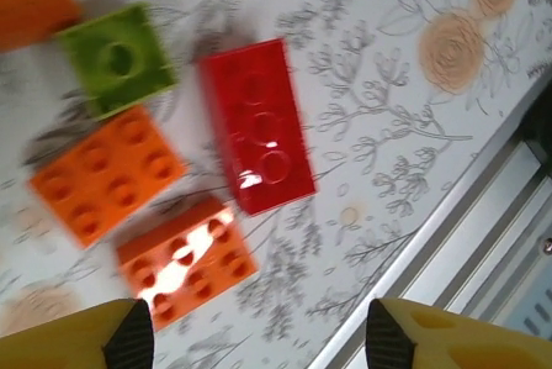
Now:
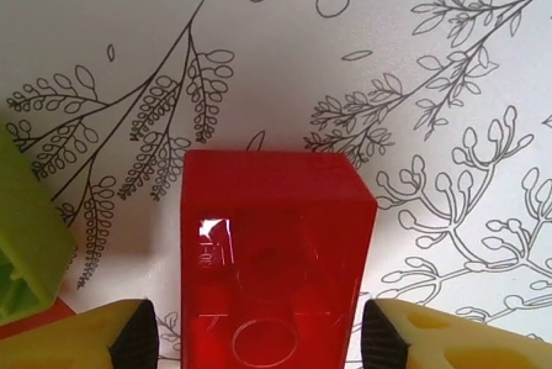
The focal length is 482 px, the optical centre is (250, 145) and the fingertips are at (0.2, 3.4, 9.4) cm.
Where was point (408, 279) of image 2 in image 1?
[332, 117]
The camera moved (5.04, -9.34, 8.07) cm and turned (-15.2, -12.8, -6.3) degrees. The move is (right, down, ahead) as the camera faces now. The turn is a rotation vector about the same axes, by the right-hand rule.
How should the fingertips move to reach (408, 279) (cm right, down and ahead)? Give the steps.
Same point in image 1: (332, 117)
Lens distortion: small
Without the rotation = (332, 117) rotated by (15.2, 12.8, 6.3) degrees = (468, -7)
Shift in y = -7 - 279 = -286 px
Pixels from centre = -7 - 145 = -152 px
Depth = (focal length * move down - pixels from centre * move ahead) / shift = (482 * (-9.34) - (-152) * 8.07) / (-286) = (-4501.88 - (-1226.64)) / (-286) = -3275.24 / (-286) = 11.5 cm
Right of the camera = (x - centre x) * depth / focal length = (408 - 250) * 11.5 / 482 = 3.8 cm
Down from the camera = (y - centre y) * depth / focal length = (279 - 145) * 11.5 / 482 = 3.2 cm
From the fingertips = (right, down, depth) - fingertips = (3.8, 3.2, 11.5) - (0.2, 3.4, 9.4) = (3.6, -0.2, 2.1) cm
Between the fingers? no
